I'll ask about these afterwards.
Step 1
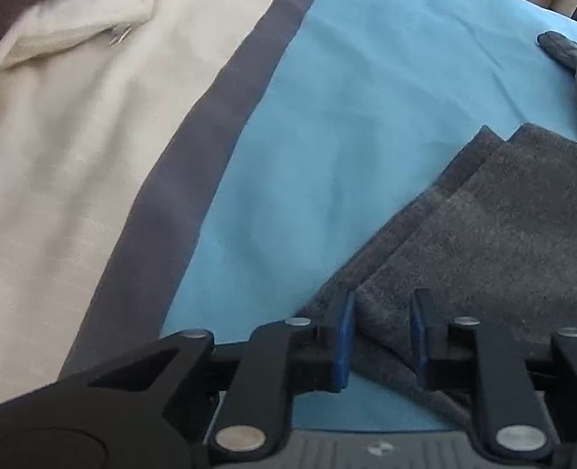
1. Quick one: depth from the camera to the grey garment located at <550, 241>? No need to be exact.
18 cm
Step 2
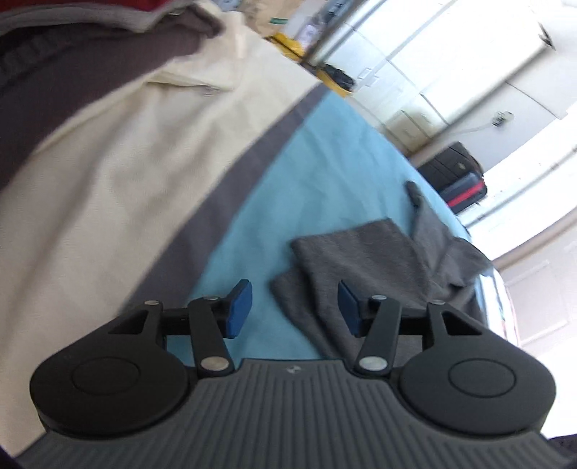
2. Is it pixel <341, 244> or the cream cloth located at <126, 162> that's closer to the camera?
the cream cloth located at <126, 162>
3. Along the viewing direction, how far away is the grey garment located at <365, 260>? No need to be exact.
22 cm
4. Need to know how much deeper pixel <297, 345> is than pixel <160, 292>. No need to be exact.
4 cm
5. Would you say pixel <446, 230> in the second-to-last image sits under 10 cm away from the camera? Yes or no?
no
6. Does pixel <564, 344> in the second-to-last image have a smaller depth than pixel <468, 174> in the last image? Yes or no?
yes
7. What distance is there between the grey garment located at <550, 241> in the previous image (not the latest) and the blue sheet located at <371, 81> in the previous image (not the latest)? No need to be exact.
14 cm
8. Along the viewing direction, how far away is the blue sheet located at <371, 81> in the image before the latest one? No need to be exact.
27 cm
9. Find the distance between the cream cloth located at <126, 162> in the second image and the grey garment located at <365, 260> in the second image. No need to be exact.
20 cm
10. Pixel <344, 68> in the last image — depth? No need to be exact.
148 cm
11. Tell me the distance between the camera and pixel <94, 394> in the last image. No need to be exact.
4 cm
